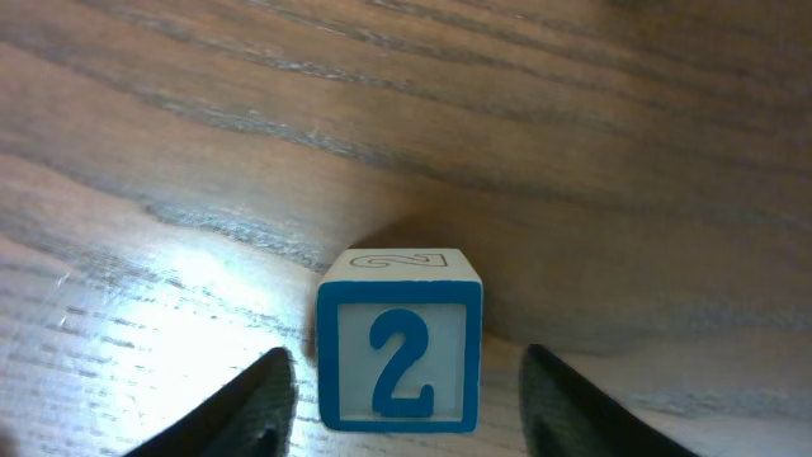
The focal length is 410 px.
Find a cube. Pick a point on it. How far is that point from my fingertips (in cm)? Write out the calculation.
Where the fingertips would meet: at (401, 377), depth ≈ 9.5 cm
Cube: at (399, 298), depth ≈ 7.2 cm
Ahead = object depth - fingertip depth = 7.2 - 9.5 = -2.3 cm
Right of the fingertips ≈ 0.0 cm
Down from the fingertips ≈ -2.2 cm
Total distance = sqrt(ahead^2 + right^2 + down^2) = sqrt((-2.3)^2 + 0.0^2 + (-2.2)^2) = 3.2 cm
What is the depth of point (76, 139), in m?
0.100
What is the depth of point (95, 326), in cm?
10.6
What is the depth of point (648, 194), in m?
0.101
